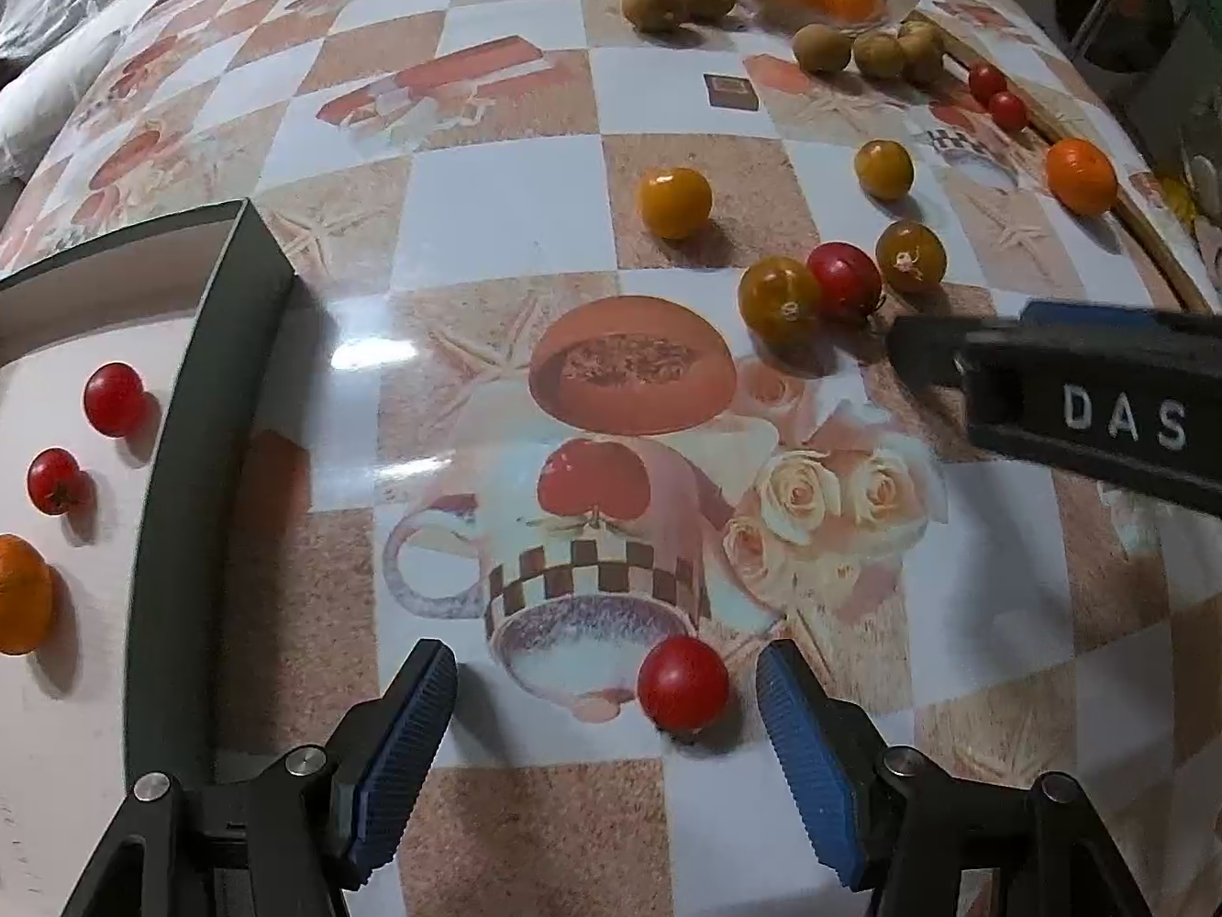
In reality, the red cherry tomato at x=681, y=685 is 0.02 m wide.
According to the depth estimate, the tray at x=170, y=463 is 0.10 m from the camera.
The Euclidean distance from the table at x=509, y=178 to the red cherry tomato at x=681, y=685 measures 0.16 m.
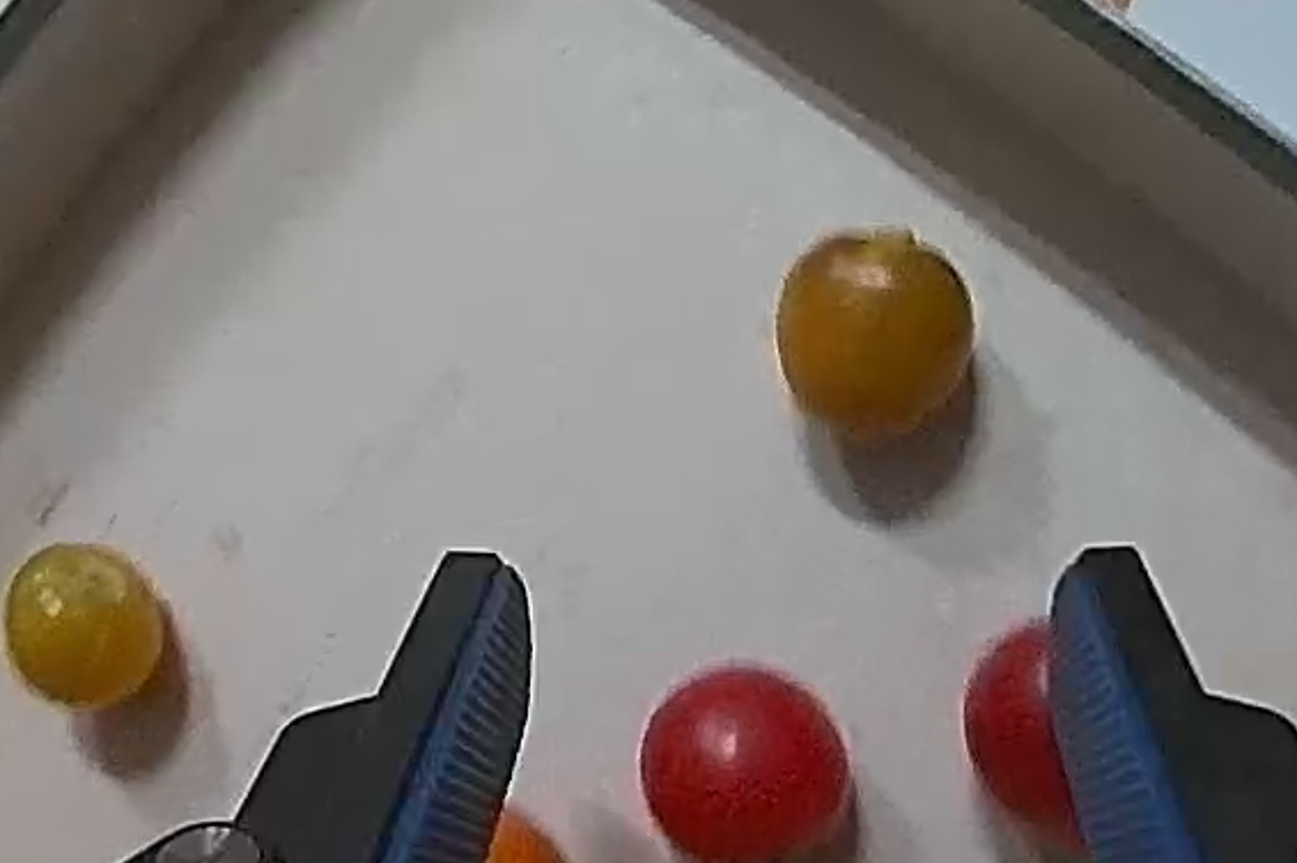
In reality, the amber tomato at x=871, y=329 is 0.02 m wide.
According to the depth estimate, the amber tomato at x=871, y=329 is 0.15 m from the camera.
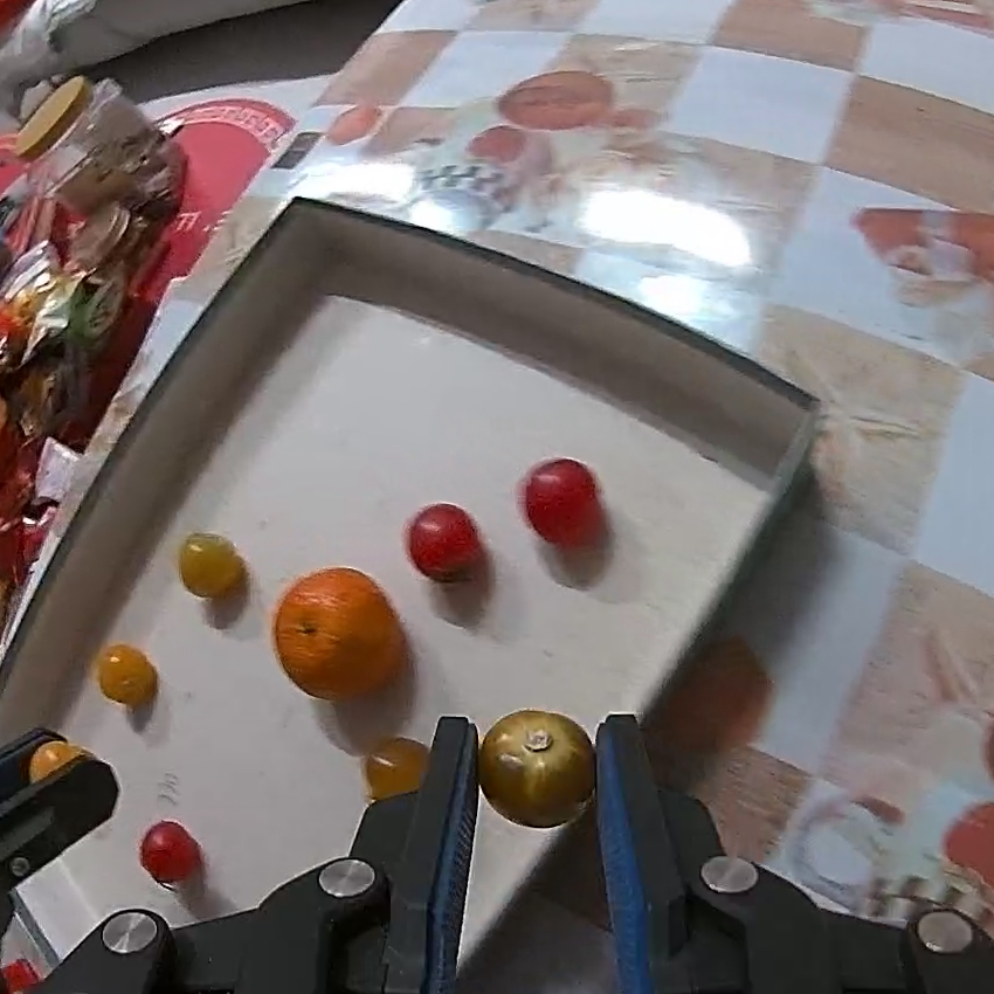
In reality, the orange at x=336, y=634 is 0.04 m wide.
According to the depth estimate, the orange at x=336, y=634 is 0.19 m from the camera.
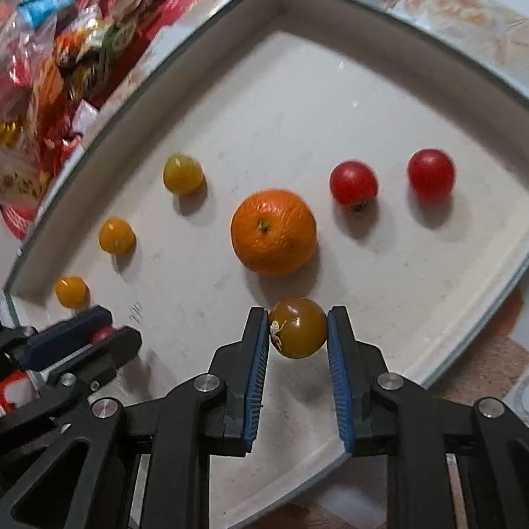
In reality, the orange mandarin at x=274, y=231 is 0.04 m wide.
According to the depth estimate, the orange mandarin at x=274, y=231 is 0.13 m from the camera.
